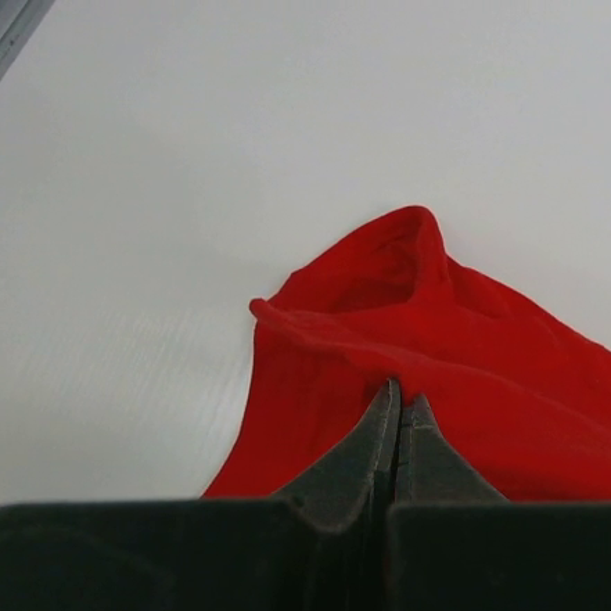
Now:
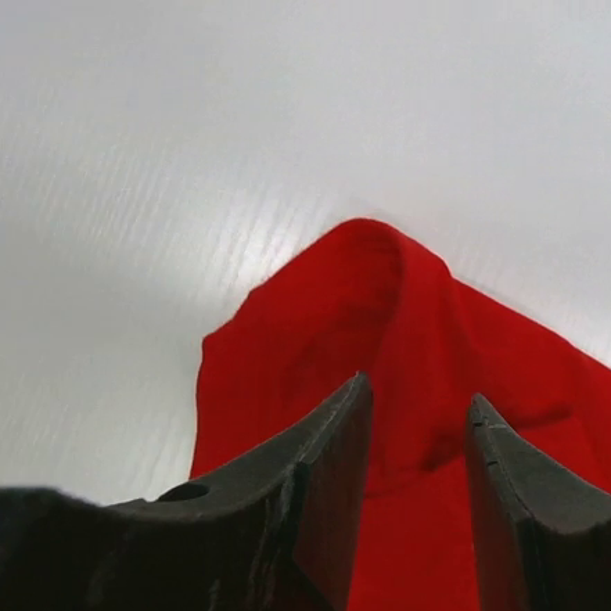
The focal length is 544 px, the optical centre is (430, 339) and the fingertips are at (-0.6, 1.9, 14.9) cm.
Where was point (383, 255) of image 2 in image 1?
[407, 239]
